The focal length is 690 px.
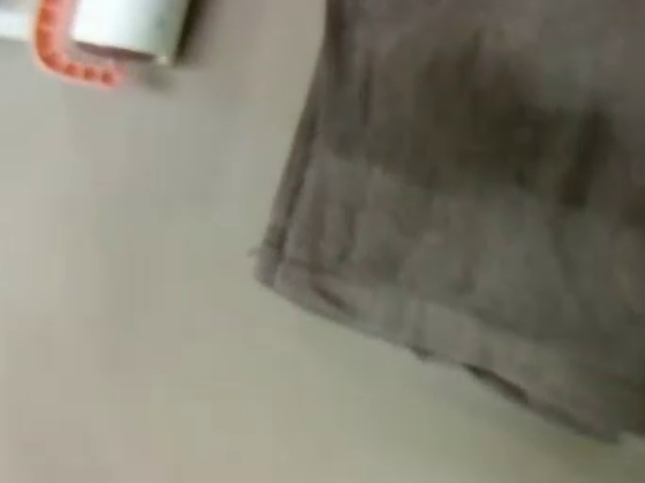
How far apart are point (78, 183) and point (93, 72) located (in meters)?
0.089

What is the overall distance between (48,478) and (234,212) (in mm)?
230

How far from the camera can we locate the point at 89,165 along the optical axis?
14.09 inches

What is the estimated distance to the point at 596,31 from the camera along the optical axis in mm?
207

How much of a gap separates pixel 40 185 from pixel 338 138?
217mm

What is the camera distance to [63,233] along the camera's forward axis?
14.65 inches

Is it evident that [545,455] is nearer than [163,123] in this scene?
Yes

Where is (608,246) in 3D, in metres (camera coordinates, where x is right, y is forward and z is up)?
(0.090, 0.205, 0.000)

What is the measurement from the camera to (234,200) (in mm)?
300

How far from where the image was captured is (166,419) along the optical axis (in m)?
0.329

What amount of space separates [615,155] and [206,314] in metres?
0.191

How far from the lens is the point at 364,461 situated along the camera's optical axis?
26.5 cm

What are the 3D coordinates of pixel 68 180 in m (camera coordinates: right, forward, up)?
(-0.143, 0.369, 0.036)

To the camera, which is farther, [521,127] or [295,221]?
[295,221]

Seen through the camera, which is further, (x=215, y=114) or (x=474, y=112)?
(x=215, y=114)

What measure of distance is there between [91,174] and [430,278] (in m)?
0.208

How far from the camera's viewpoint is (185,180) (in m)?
0.317

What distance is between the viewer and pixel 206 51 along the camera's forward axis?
0.310m

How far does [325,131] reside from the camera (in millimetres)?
257

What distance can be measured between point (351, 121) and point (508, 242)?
74 millimetres

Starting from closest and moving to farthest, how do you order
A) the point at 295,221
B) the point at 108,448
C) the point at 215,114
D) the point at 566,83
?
1. the point at 566,83
2. the point at 295,221
3. the point at 215,114
4. the point at 108,448

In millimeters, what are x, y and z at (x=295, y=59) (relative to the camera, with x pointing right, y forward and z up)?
(-13, 282, 76)

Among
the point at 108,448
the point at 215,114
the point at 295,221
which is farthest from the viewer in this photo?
the point at 108,448
